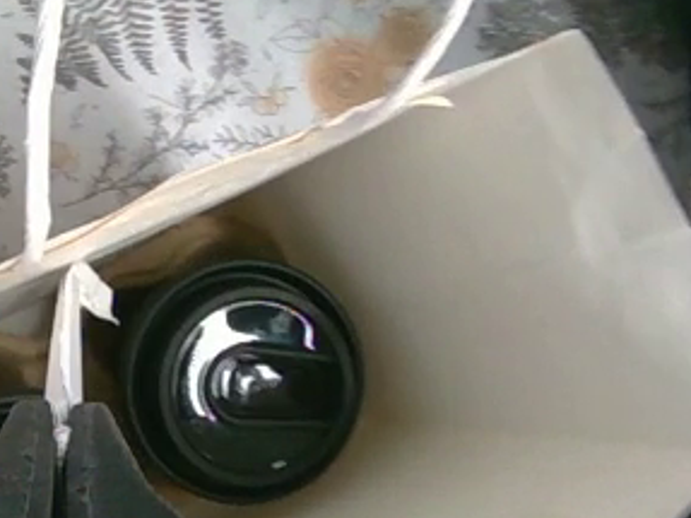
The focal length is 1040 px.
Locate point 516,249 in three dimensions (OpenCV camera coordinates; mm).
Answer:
(45, -3, 307)

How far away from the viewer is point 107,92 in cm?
48.4

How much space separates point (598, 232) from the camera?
0.925 ft

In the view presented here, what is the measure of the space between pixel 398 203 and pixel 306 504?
11.3cm

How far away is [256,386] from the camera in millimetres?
366

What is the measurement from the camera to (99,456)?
0.370 feet

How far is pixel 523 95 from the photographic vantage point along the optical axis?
277 mm

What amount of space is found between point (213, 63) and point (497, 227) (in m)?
0.24

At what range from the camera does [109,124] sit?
1.585 feet

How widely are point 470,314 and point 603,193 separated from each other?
7.5 centimetres

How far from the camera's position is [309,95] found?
20.83 inches

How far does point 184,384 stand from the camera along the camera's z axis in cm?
35.4

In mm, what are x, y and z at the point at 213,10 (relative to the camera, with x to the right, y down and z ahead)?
(-65, -122, 511)

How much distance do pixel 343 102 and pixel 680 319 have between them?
290mm

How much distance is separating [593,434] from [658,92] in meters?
0.35

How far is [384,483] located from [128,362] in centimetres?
9.6

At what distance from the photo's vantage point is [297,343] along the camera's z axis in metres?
0.37

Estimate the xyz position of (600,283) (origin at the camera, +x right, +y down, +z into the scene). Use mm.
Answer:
(62, 6, 287)

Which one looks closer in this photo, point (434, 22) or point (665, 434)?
point (665, 434)
